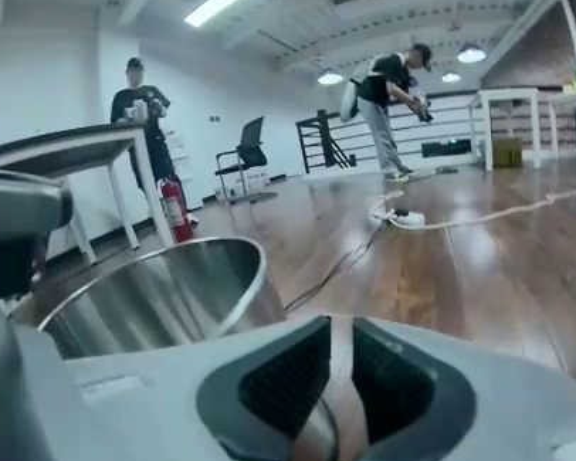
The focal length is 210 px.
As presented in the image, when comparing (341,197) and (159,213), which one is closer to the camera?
(159,213)

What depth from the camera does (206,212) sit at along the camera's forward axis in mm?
2525

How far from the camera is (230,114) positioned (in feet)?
11.864

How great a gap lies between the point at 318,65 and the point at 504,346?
6679mm

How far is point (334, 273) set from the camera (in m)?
0.659

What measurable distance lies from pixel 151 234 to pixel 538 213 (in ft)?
9.251

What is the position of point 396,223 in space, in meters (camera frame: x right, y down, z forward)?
(0.468, -0.025, 0.845)

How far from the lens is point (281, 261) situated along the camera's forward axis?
834 millimetres

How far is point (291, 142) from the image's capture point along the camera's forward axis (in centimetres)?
511.7

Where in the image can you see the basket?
[155,300]

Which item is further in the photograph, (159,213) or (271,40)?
(271,40)

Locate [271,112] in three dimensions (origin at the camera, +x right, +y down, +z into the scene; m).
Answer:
(-0.466, -2.632, 4.483)

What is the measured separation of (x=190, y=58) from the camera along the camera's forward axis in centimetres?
279.5

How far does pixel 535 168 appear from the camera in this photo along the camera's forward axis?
3.448 feet

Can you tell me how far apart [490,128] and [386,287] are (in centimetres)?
196.8

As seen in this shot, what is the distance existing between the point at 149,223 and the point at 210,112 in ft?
6.643

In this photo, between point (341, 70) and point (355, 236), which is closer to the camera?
point (355, 236)

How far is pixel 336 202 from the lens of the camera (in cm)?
152.8
